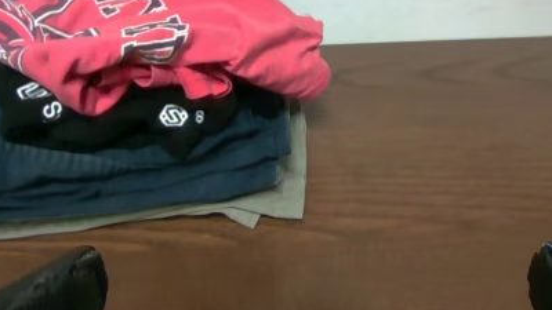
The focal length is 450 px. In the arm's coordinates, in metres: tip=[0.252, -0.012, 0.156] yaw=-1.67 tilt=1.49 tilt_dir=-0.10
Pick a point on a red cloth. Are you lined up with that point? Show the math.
Red cloth: pixel (170, 24)
Spot straight below the gripper: below the image
Error right in the image ≈ -0.102 m
Error up in the image ≈ 0.232 m
Image right, in the arm's axes = (cos(yaw), sin(yaw)) = (cos(-1.67), sin(-1.67)) = (-0.099, -0.995)
Image up, in the arm's axes = (-sin(yaw), cos(yaw)) = (0.995, -0.099)
Move = error right × image right + error up × image up = -0.102 × (-0.099, -0.995) + 0.232 × (0.995, -0.099) = (0.241, 0.079) m
Target = tip + move = (0.252, -0.012) + (0.241, 0.079) = (0.493, 0.067) m
Distance to move = √(0.241² + 0.079²) = 0.254 m
Lined up (within 0.02 m)? 0.254 ≥ 0.02, so no
